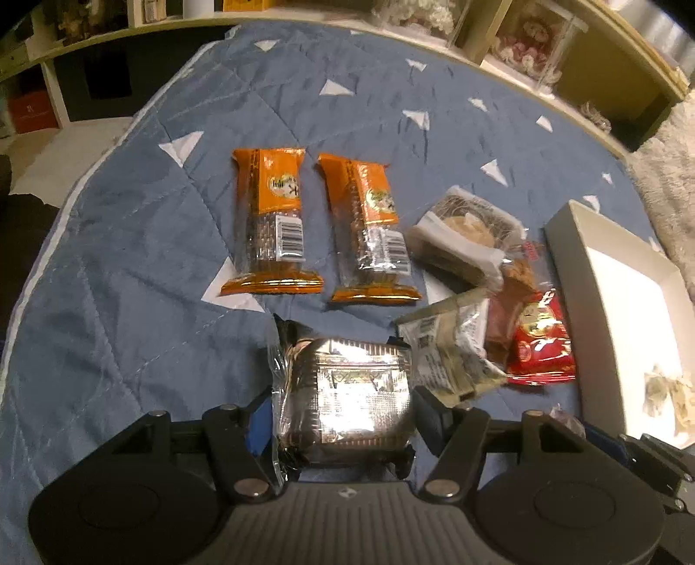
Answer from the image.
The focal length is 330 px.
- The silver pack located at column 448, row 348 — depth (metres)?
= 0.175
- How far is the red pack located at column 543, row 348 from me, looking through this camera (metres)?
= 0.205
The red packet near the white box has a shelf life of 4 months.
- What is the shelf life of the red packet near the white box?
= The red packet has a shelf life of 4 months.
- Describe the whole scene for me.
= A black gripper reaches over a blue quilted cloth with pale patches, with a shiny wrapped packet between its fingers. Two orange and clear packs lie beyond it, with a cluster of other wrapped items and a white open box to the right. Wooden shelving with various objects on it runs along the back.
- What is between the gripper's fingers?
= A shiny wrapped packet
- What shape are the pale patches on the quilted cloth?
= Triangles
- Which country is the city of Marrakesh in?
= Marrakesh is in Morocco.
